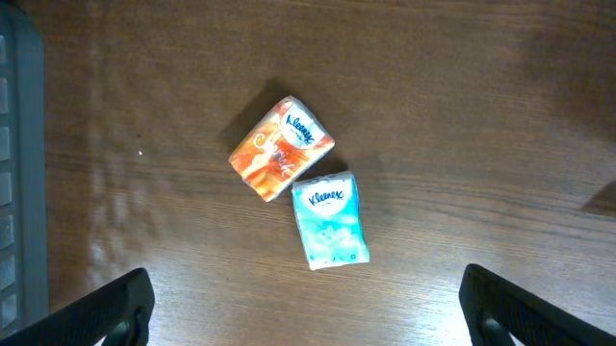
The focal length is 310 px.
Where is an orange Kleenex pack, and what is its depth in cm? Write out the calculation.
Location: (287, 142)
Edge pixels: (244, 178), (314, 117)
Size in the image = √((314 − 244)² + (178 − 117)²) = 93 px
Actual size ≈ 7.7 cm
Distance = focal length × actual size / size in the image = 310 × 7.7 / 93 = 25.7 cm
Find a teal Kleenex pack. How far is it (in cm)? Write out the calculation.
Location: (325, 196)
Edge pixels: (321, 176), (338, 265)
Size in the image = √((338 − 321)² + (265 − 176)²) = 91 px
Actual size ≈ 7.6 cm
Distance = focal length × actual size / size in the image = 310 × 7.6 / 91 = 25.9 cm
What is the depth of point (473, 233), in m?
0.278
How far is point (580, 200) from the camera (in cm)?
26.5
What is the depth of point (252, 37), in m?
0.262
